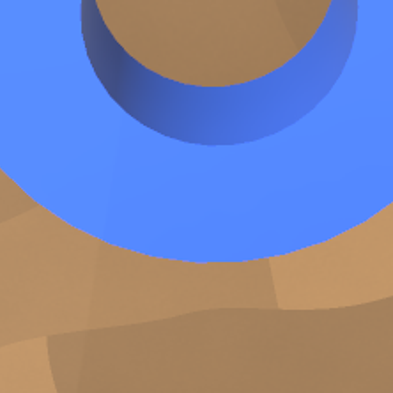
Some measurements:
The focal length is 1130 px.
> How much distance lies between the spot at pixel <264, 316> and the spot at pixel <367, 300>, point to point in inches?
0.6 inches
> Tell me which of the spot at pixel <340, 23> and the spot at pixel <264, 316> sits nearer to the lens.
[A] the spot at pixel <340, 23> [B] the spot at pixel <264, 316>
[A] the spot at pixel <340, 23>
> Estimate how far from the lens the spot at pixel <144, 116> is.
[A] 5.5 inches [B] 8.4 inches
[A] 5.5 inches
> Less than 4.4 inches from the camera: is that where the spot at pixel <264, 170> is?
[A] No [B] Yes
[A] No
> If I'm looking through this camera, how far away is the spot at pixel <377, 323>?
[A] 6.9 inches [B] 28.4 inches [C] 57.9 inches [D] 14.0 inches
[A] 6.9 inches
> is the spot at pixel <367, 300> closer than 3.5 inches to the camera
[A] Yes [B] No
[B] No
